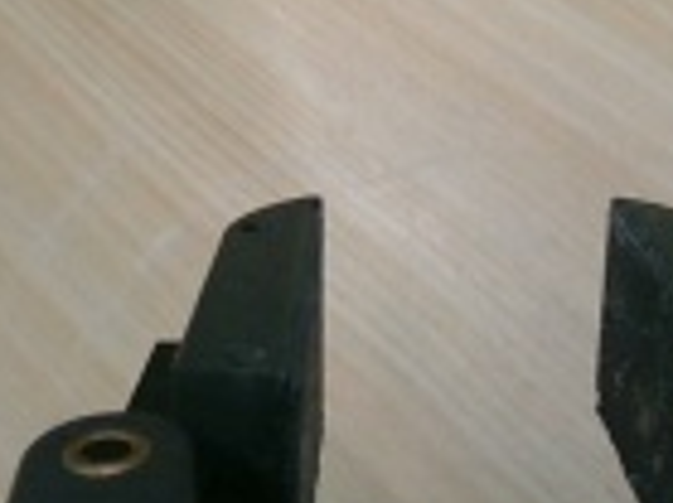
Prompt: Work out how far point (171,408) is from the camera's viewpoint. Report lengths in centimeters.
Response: 7.4 cm

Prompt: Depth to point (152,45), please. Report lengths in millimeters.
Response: 193 mm

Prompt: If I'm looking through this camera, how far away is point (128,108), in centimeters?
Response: 18.6 cm

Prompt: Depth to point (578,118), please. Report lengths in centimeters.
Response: 17.7 cm

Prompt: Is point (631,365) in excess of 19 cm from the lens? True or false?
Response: false

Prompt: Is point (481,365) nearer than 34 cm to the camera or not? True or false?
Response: true

